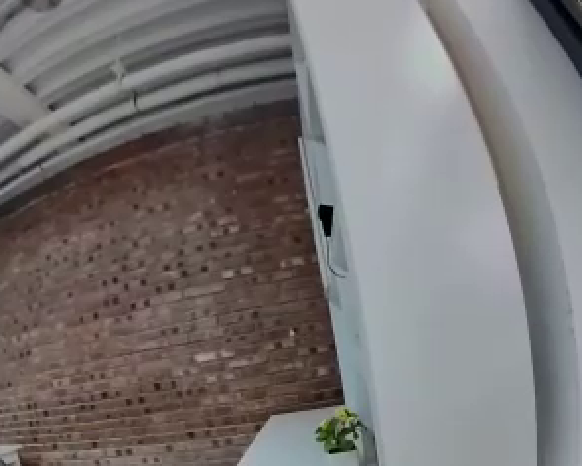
[request] depth from camera for the spot at pixel (x=397, y=109)
In inches, please.
[reply] 18.5
[request] Tell me how far it is between the spot at pixel (x=397, y=109) and the spot at pixel (x=271, y=303). In inches, please.
[reply] 46.2
[request] Distance of the spot at pixel (x=154, y=105) from camera < 30 inches?
[reply] no
[request] Which has more distance from the camera: the spot at pixel (x=271, y=303) or the spot at pixel (x=563, y=354)?
[reply] spot at pixel (x=271, y=303)
